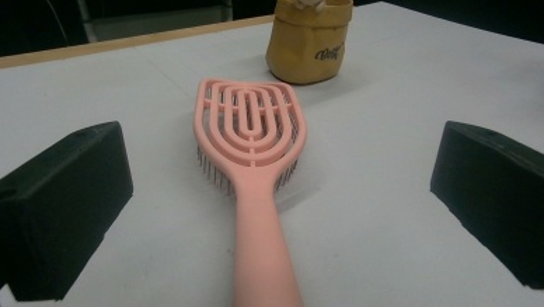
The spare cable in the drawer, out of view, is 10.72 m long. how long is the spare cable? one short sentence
The spare cable is 10.72 m long.
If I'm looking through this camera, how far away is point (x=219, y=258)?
15.7 cm.
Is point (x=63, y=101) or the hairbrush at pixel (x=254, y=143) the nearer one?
The hairbrush at pixel (x=254, y=143).
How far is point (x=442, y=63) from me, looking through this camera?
39.7 cm.
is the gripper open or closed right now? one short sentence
The gripper is open.
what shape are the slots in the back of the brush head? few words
concentric elongated ovals
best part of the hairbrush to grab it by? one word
Handle
